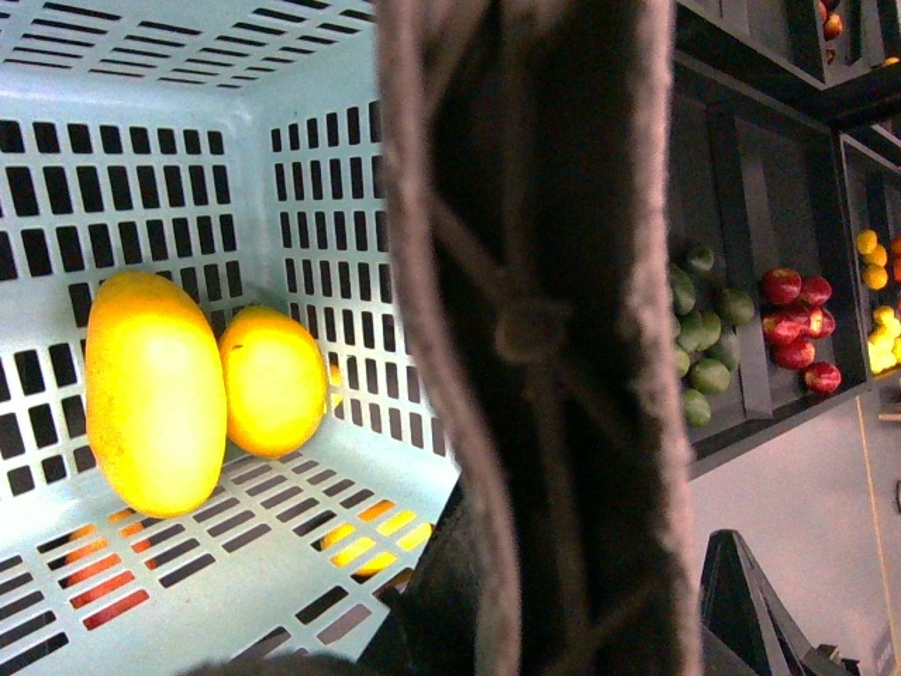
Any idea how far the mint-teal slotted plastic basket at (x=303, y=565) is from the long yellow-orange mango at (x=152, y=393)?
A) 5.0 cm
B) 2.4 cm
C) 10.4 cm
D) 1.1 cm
C
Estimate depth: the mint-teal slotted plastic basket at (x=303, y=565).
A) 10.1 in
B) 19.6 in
A
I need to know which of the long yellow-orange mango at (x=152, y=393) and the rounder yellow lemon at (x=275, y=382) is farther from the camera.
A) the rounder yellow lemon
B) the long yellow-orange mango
A
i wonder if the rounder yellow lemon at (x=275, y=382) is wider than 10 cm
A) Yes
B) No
B
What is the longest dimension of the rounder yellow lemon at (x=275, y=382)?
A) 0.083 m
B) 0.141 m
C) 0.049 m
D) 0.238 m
A
